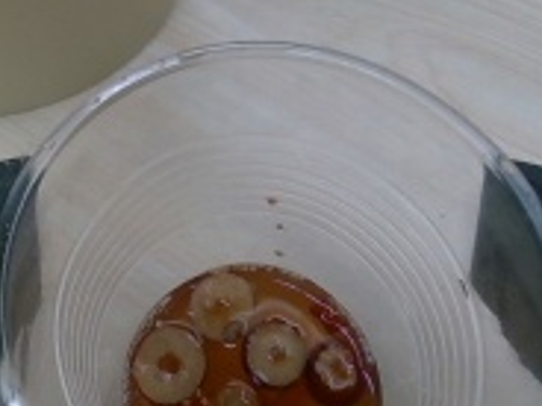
How far off is pixel (131, 36) from whoever took this picture? A rough figure will do. Answer in a sentence. Answer: The camera is 20cm from pixel (131, 36).
camera to pixel (528, 75) distance pls
A rough figure will do. Tell me briefly. Answer: 22cm, roughly.
What depth does the camera see pixel (131, 39) at? A rough figure will do. Tell me briefly. Answer: About 20cm from the camera.
depth check: pixel (502, 22) beyond pixel (290, 378)? Answer: Yes.
Please report the distance between the lens and pixel (86, 45). A rough figure will do. Answer in a sentence. Answer: It's 19cm away.
